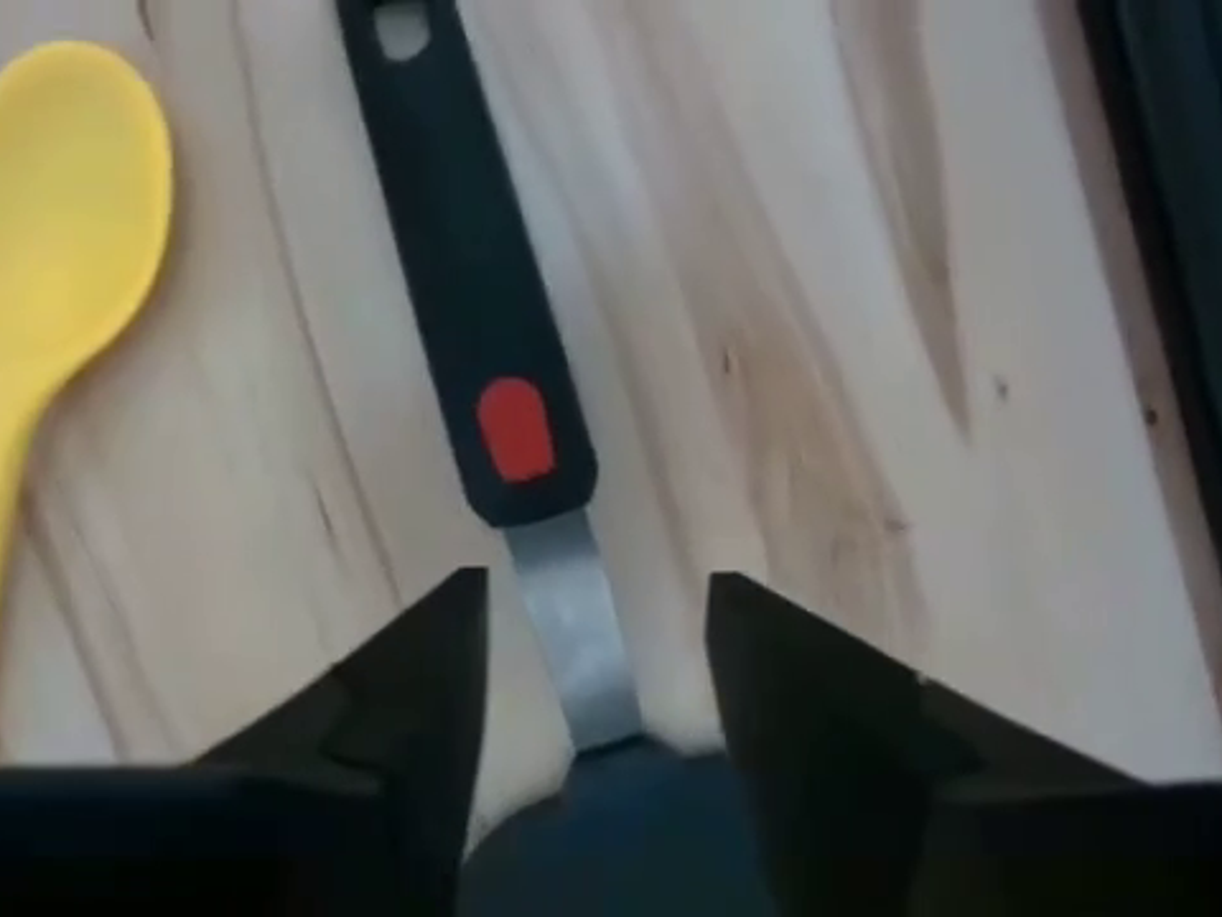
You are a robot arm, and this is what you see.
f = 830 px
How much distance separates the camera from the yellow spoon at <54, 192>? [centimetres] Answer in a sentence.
From the viewpoint of this photo, the yellow spoon at <54, 192> is 16 centimetres away.
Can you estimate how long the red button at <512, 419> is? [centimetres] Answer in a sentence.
Measured along its longest side, the red button at <512, 419> is about 2 centimetres.
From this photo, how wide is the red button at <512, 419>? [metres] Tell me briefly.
The red button at <512, 419> has a width of 0.01 metres.
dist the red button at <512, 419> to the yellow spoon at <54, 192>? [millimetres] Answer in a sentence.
As the crow flies, the red button at <512, 419> to the yellow spoon at <54, 192> is 100 millimetres.
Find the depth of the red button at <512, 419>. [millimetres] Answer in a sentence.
Relative to the camera, the red button at <512, 419> sits at a depth of 155 millimetres.
